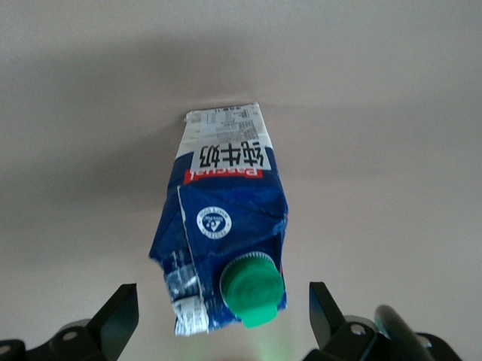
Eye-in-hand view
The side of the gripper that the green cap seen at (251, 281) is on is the right.
